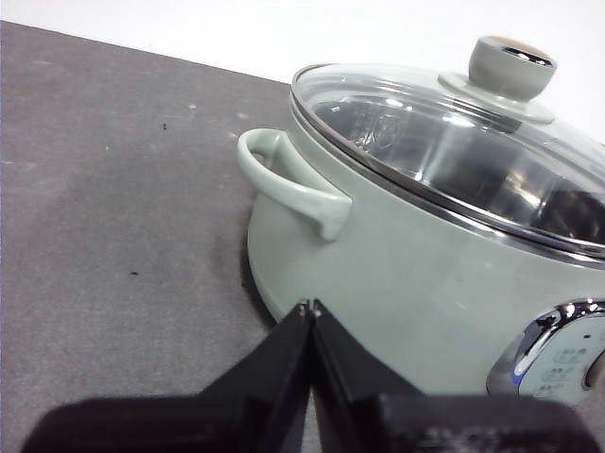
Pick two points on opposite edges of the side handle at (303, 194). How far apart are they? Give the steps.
Physical span ≈ 7.1 cm
Endpoints: (243, 133), (340, 231)
Apparent span = √((340 − 243)² + (231 − 133)²) = 138 px
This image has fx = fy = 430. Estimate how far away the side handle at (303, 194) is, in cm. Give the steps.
Distance = focal length × physical span ÷ apparent span = 430 × 7.1 ÷ 138 = 22.1 cm
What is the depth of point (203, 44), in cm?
70.2
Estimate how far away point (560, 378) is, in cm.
21.6
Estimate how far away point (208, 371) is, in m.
0.251
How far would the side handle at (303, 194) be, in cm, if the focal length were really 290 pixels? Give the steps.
Distance = focal length × physical span ÷ apparent span = 290 × 7.1 ÷ 138 = 14.9 cm
